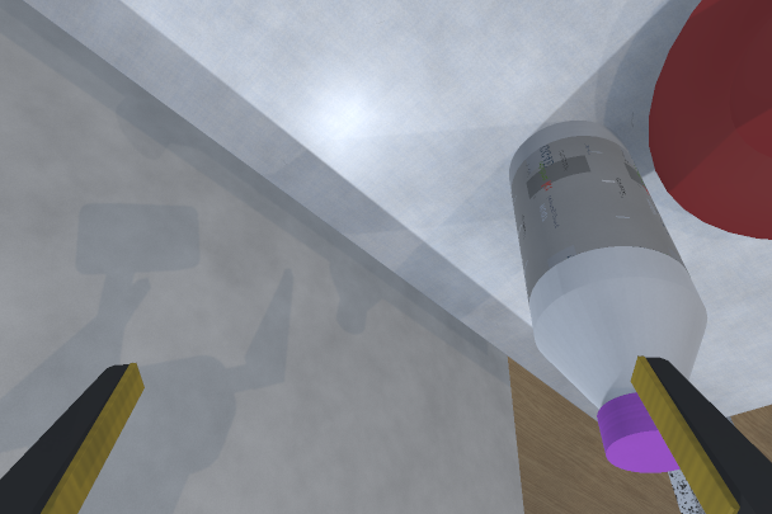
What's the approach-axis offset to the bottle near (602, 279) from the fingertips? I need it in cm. 7
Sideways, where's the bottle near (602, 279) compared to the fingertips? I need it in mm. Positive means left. -78
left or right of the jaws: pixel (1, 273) left
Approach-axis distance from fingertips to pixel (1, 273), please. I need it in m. 0.17
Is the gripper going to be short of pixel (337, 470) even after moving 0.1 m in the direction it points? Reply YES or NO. YES
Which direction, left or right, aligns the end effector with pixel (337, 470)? left
